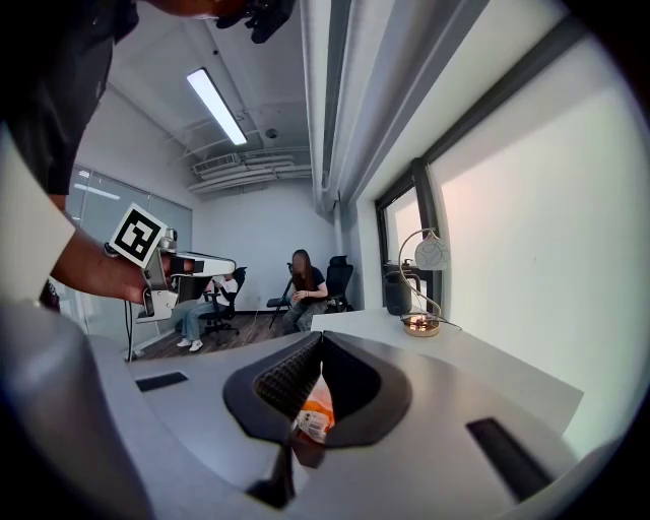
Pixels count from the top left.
Say whether point column 306, row 155 is located less than 5.3 ft from the camera that shot this. Return a boolean. false
How far away does point column 232, row 282 sit from the point where this was shot, in feet? 7.0
is point column 191, row 280 further away than 0.5 ft from cam
Return a boolean. true
What distance is point column 270, row 330 from the camera at, in feet? 7.5
Let me check the distance from point column 242, row 253 to point column 268, row 139. Answer in feet. 7.4
Which has the larger distance to the camera, point column 268, row 139 or point column 242, row 253? point column 242, row 253
Could you estimate how far point column 208, row 175 is from the camera, in feet? 7.7
